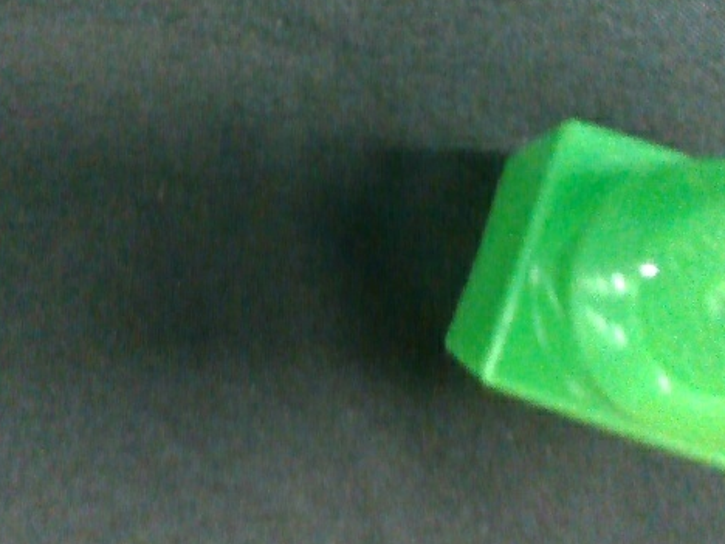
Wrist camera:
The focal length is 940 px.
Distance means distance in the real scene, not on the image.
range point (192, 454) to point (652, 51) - 9 cm
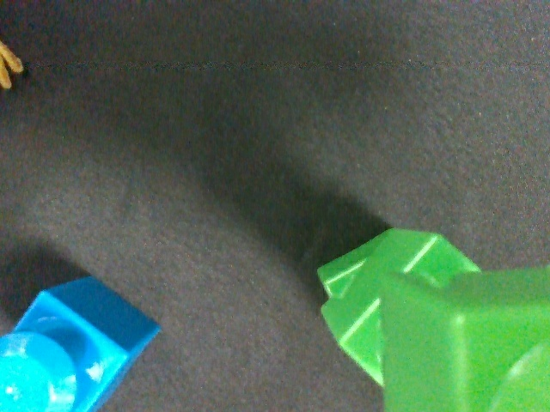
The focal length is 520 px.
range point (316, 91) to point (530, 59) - 7 cm
